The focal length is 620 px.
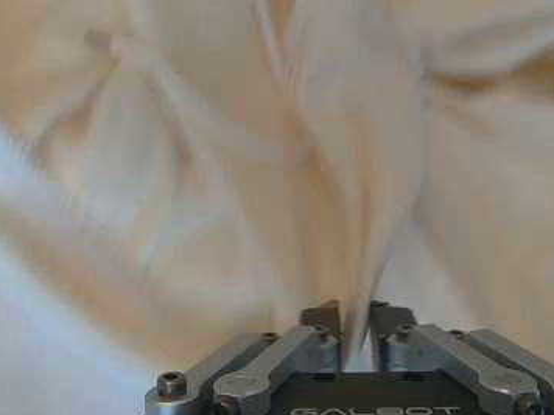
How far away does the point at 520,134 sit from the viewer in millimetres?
383

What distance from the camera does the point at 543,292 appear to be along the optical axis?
12.44 inches

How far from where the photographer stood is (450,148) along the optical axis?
0.362 m

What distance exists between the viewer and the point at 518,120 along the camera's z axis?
1.272 ft

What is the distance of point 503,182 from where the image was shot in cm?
35.6

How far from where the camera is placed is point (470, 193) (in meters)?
0.342

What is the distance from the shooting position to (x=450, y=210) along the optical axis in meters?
0.326

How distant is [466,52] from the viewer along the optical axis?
38.5cm

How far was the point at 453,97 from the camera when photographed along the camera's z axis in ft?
1.302
